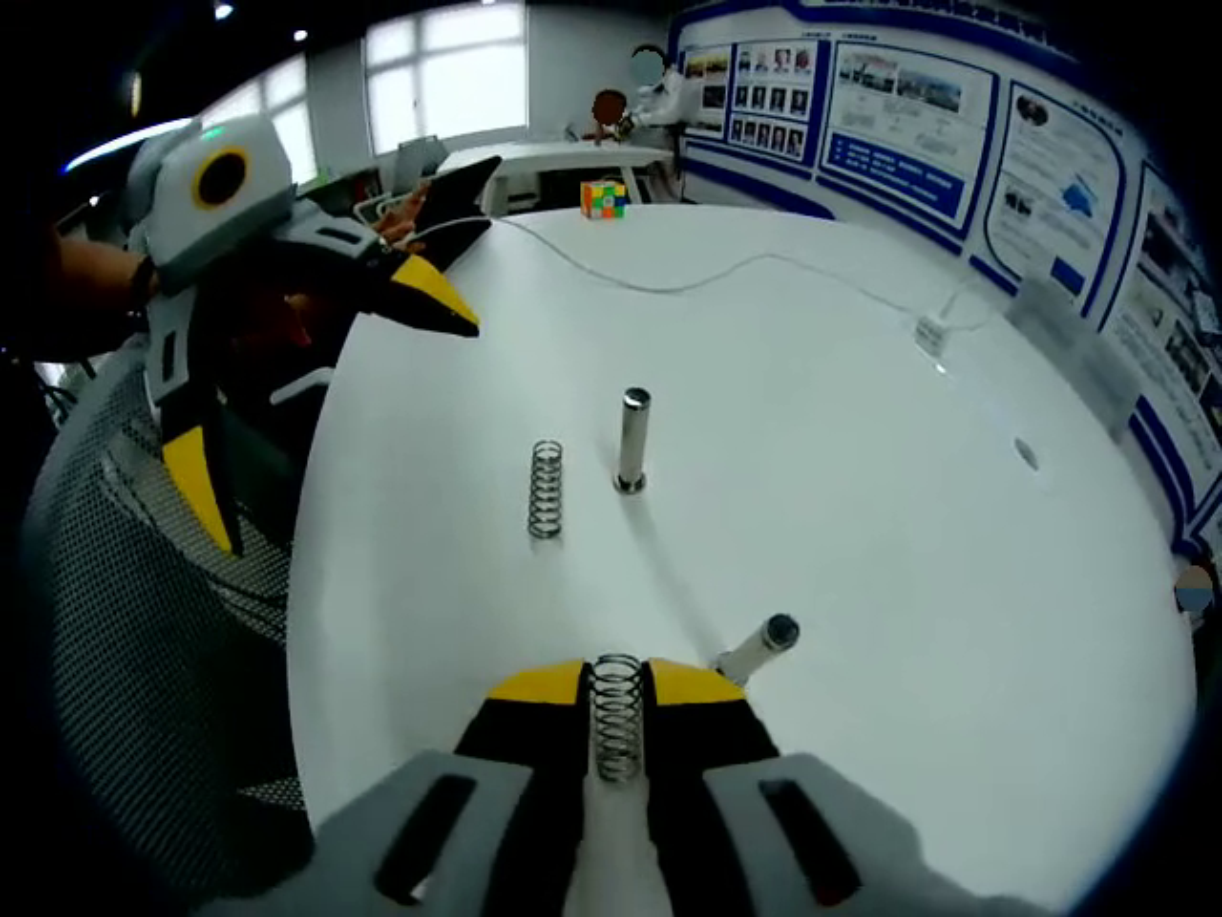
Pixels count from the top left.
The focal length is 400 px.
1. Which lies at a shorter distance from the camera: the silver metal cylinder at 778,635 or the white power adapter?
the silver metal cylinder
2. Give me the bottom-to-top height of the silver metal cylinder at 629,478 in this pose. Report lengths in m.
approx. 0.058 meters
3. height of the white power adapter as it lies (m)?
approx. 0.032 meters
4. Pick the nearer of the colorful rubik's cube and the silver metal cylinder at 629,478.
the silver metal cylinder
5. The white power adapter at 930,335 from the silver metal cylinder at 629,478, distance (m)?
approx. 0.383 meters
